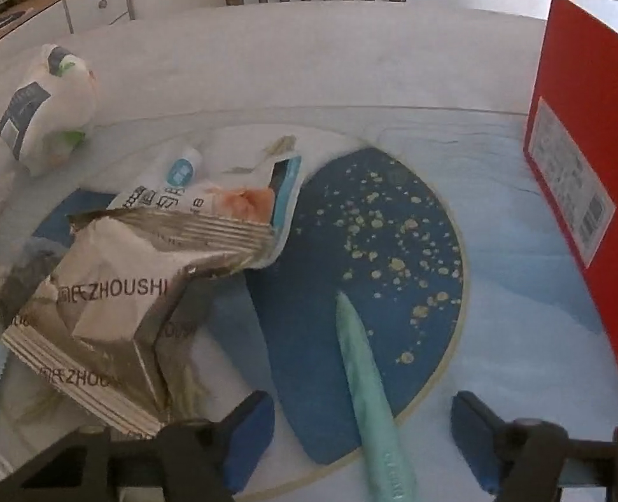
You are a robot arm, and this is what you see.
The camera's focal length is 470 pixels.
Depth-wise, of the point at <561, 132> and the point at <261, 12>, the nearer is the point at <561, 132>.
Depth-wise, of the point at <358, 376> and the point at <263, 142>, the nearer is the point at <358, 376>.
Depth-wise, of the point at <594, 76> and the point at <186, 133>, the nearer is the point at <594, 76>.
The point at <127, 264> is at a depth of 0.165 metres.
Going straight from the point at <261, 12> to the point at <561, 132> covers 0.418 metres.
